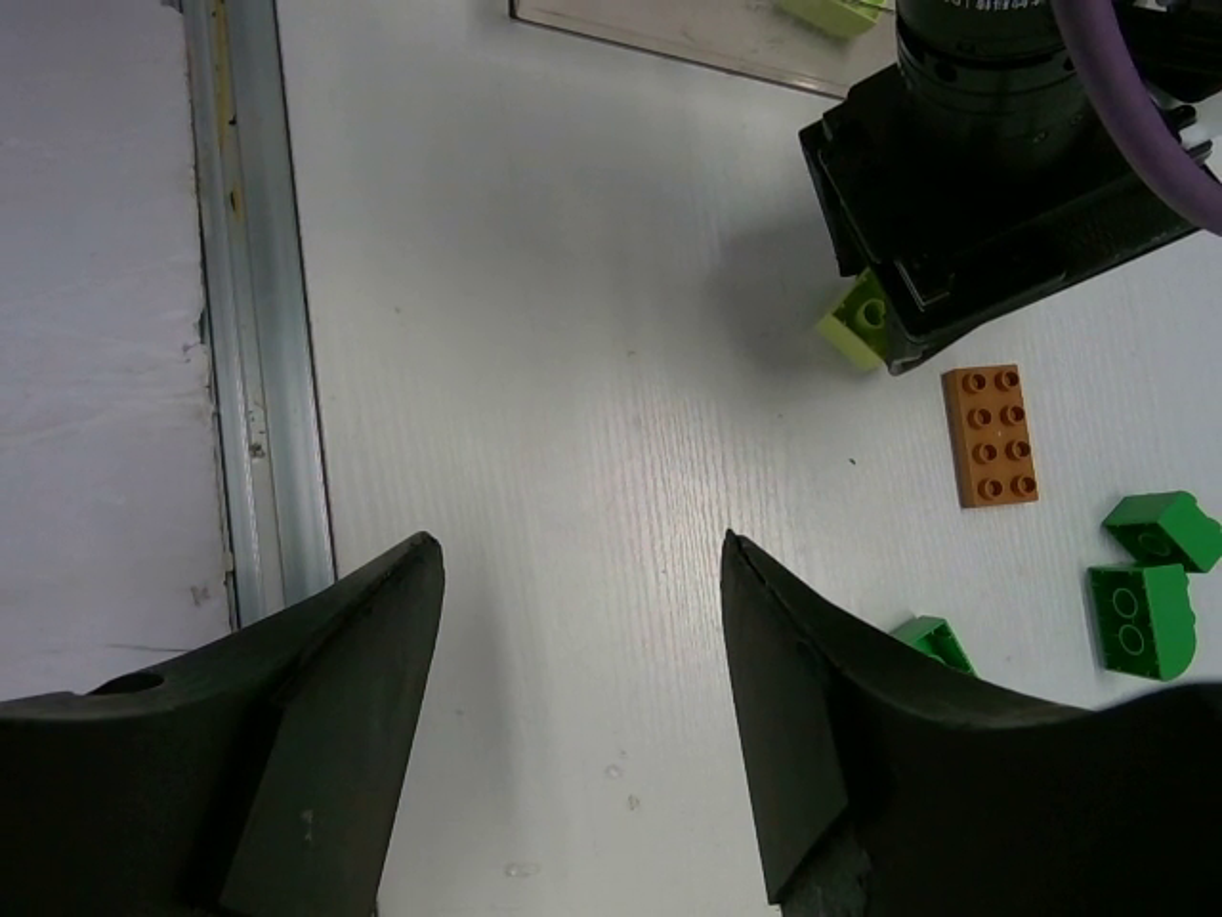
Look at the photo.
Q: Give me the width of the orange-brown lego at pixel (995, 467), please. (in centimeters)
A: 3.3 cm, roughly.
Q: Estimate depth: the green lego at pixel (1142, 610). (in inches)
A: Roughly 12.4 in.
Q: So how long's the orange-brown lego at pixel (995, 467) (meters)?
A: Roughly 0.062 m at its longest.
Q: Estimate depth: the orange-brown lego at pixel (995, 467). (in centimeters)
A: It's roughly 33.4 cm from the lens.
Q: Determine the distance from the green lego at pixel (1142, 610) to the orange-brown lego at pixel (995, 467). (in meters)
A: Estimated: 0.084 m.
